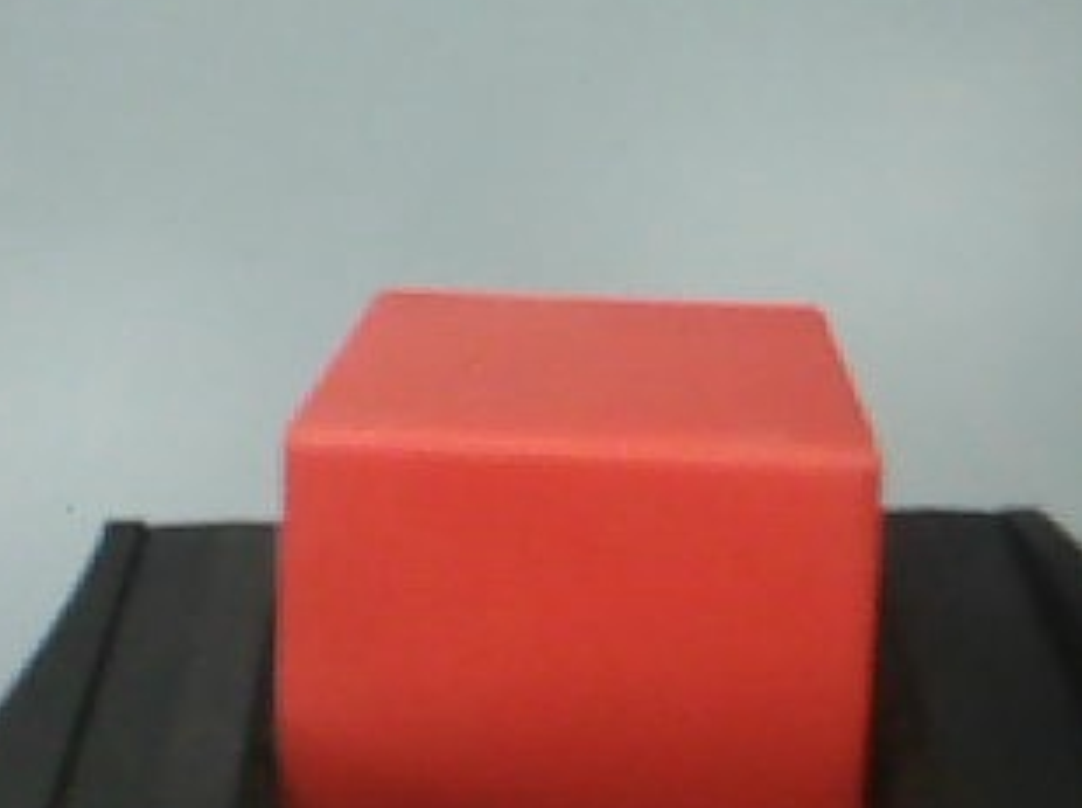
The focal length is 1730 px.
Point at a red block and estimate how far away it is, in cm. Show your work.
Position in the image: (583, 522)
Endpoints: (282, 627), (869, 657)
Size in the image = √((869 - 282)² + (657 - 627)²) = 588 px
Real size ≈ 3.8 cm
Depth = focal length · real size / size in the image = 1730 · 3.8 / 588 = 11.2 cm
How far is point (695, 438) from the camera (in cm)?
11.1
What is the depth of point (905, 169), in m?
1.294
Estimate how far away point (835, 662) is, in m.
0.111
